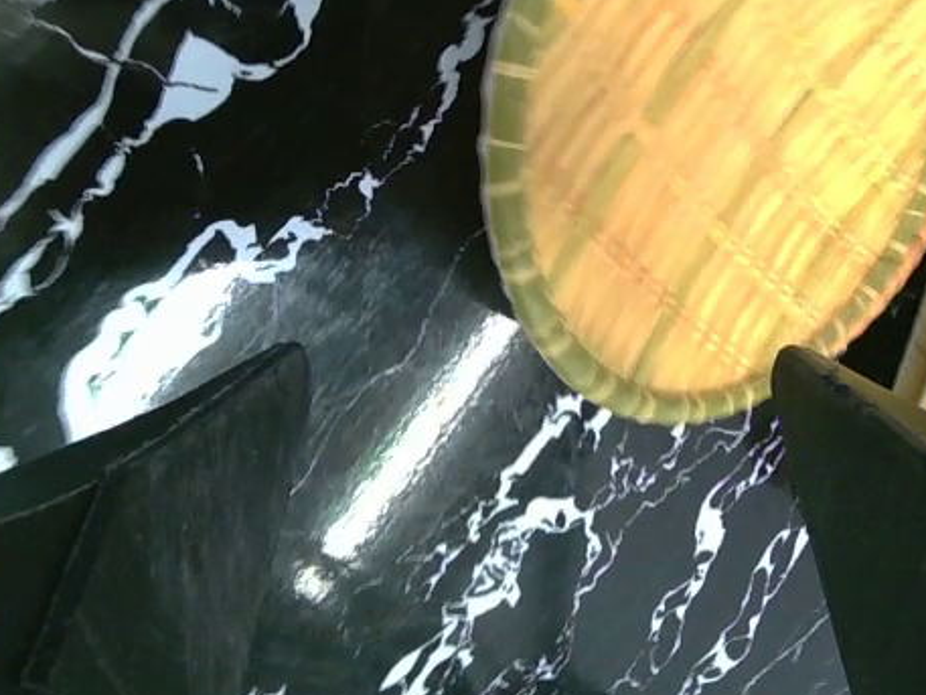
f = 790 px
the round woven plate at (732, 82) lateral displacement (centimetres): 5 to the right
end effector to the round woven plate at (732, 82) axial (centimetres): 10
